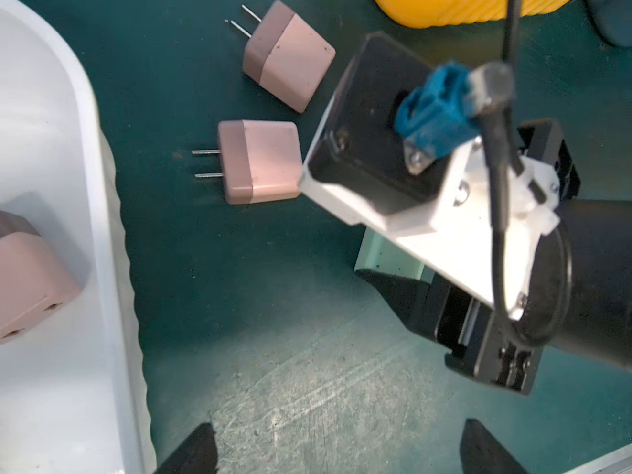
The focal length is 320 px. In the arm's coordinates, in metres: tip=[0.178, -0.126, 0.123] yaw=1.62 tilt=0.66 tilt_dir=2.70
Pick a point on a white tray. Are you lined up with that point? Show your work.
White tray: at (10, 106)
Spot straight below the gripper: (277, 342)
Offset right in the picture ≈ -0.135 m
Offset up in the picture ≈ 0.118 m
Picture right, in the arm's axes = (cos(yaw), sin(yaw)) = (cos(1.62), sin(1.62)) = (-0.049, 0.999)
Picture up, in the arm's axes = (-sin(yaw), cos(yaw)) = (-0.999, -0.049)
Move = offset right · picture right + offset up · picture up = -0.135 · (-0.049, 0.999) + 0.118 · (-0.999, -0.049) = (-0.111, -0.141) m
New position = tip + move = (0.178, -0.126) + (-0.111, -0.141) = (0.067, -0.267) m
Length of the move = √((-0.111)² + (-0.141)²) = 0.179 m
Lined up (within 0.02 m)? 0.179 ≥ 0.02, so no
